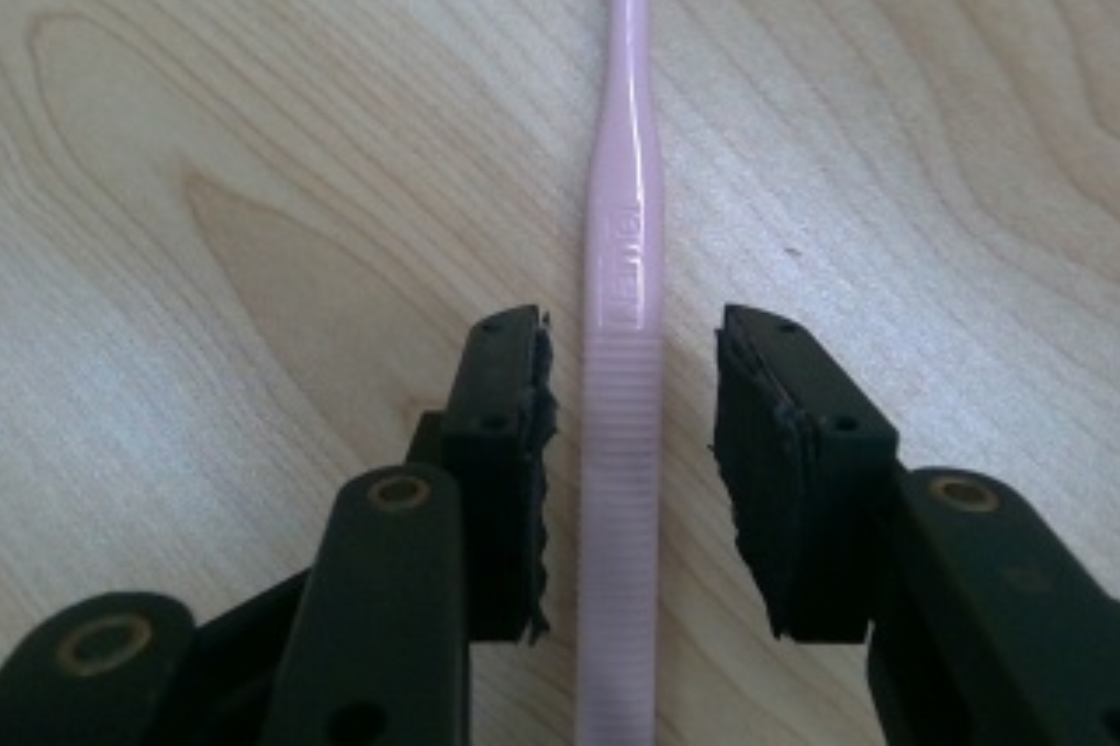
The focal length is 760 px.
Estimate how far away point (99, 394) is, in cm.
13.6
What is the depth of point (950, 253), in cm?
13.0
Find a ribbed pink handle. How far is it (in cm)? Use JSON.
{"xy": [614, 579], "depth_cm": 12.7}
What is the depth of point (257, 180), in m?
0.136
